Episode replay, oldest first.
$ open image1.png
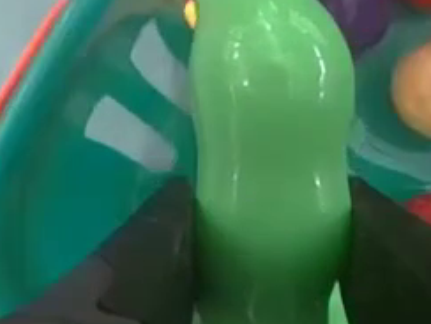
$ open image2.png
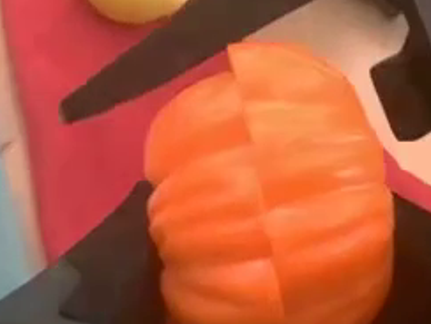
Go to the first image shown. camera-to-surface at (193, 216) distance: 3.7 inches.
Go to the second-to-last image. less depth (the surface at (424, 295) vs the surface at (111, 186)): The surface at (424, 295).
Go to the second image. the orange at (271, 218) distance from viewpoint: 3.3 inches.
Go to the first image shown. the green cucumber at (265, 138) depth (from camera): 3.4 inches.
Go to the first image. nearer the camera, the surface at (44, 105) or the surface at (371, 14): The surface at (44, 105).
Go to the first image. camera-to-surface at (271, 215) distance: 3.4 inches.
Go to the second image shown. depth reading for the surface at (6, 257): 9.5 inches.
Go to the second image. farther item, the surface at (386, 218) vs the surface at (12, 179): The surface at (12, 179).
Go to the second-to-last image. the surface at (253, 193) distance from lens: 3.4 inches.
